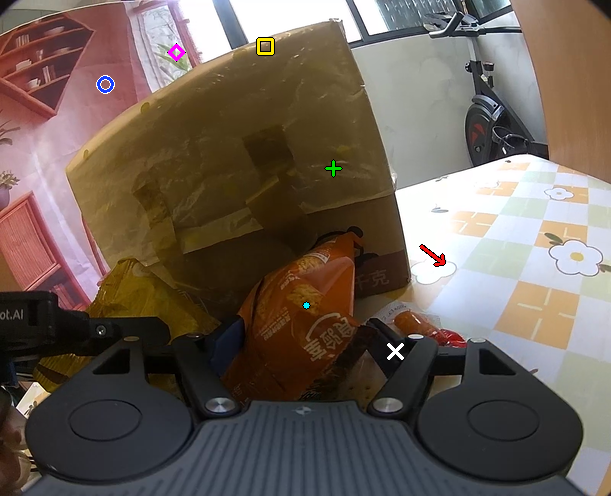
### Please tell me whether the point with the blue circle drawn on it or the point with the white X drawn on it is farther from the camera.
the point with the blue circle drawn on it

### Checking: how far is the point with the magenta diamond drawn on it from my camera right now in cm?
104.3 cm

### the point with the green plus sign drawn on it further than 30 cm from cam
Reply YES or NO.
NO

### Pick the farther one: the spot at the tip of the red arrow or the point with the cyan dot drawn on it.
the spot at the tip of the red arrow

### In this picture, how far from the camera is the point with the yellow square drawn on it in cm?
14.7 cm

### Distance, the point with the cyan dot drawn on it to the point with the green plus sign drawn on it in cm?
10.8 cm

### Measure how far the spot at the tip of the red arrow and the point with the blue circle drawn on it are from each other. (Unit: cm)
129.8 cm

